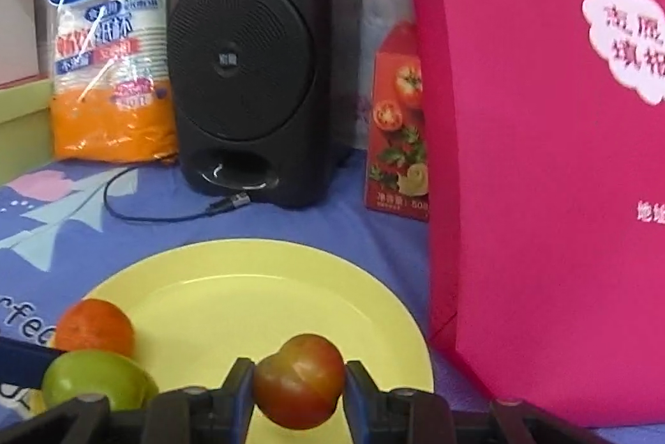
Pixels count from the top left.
Is the breadth of the red-brown fruit at (298, 380) smaller than 1.6 cm? Reply YES or NO. NO
